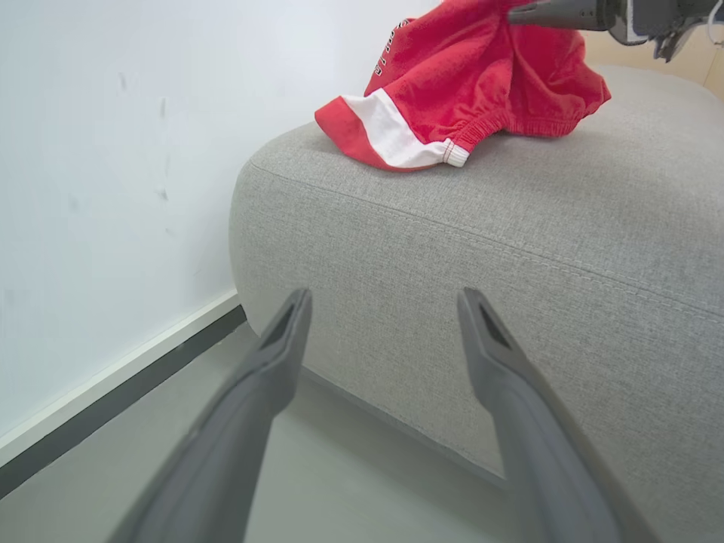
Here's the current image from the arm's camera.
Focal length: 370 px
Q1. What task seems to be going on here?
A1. A robot gripper seems to be picking up or handling a piece of clothing.

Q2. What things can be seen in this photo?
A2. A grey upholstered seat, a red and white garment, a pale wall, a grey floor and parts of robot grippers are in view.

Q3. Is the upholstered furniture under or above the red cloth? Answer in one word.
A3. Under

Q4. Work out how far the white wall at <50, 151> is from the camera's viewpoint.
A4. 36.1 cm

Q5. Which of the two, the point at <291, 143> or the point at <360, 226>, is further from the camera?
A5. The point at <291, 143>

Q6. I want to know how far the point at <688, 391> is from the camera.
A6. 20.6 cm

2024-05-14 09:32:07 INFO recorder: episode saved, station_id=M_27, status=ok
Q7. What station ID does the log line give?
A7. The log line gives the station ID as M_27.

